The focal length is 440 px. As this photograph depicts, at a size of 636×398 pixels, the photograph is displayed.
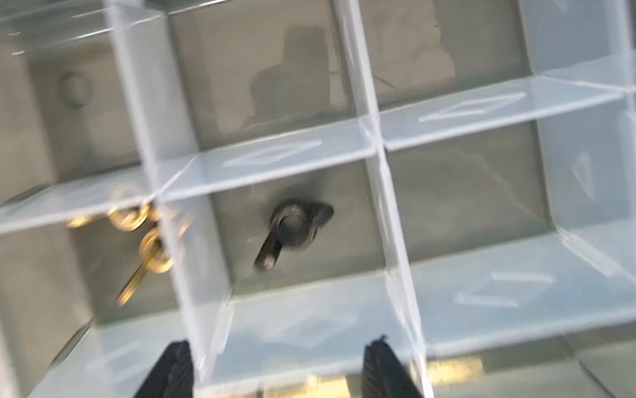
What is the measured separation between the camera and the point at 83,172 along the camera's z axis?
192 millimetres

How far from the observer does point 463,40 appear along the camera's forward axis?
0.18m

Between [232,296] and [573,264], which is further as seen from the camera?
[232,296]

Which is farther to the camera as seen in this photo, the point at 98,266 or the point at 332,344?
the point at 98,266

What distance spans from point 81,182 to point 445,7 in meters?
0.17

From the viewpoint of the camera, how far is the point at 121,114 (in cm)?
18.6

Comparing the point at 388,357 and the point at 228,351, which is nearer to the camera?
the point at 388,357

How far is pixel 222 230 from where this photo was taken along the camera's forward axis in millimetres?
202

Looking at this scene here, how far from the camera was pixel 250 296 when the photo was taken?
209 millimetres

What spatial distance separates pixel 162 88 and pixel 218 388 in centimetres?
9.9

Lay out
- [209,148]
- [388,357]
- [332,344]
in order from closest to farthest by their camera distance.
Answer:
[388,357] < [332,344] < [209,148]

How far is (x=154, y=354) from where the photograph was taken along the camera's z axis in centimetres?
18.2

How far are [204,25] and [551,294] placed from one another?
0.16 m

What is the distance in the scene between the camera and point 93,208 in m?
0.14

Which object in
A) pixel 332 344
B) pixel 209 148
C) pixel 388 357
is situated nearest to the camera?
pixel 388 357

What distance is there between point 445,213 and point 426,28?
7.5 cm

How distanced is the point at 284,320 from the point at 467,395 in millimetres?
101

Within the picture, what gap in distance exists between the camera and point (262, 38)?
0.18 metres

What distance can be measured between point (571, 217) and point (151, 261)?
175mm

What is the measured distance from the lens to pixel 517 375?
0.750 feet

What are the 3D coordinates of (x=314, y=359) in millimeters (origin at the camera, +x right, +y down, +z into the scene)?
(-2, 49, 160)

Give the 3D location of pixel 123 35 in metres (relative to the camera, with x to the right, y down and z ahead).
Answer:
(-0.061, -0.047, 0.126)

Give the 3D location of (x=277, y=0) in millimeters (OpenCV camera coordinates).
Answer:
(-17, -78, 174)
